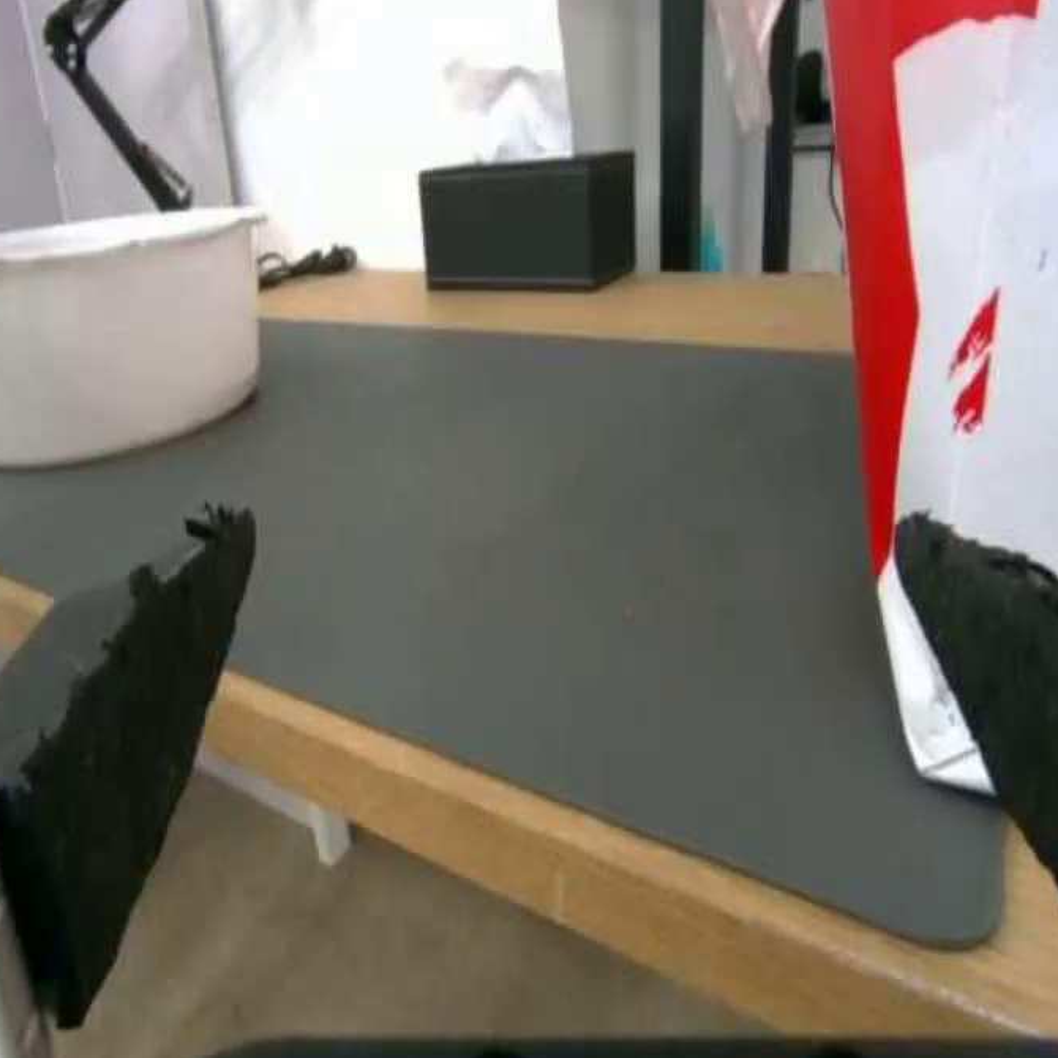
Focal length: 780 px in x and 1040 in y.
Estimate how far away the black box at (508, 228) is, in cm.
83.5
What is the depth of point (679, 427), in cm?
45.4
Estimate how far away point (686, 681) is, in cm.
26.7
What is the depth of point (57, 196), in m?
1.278
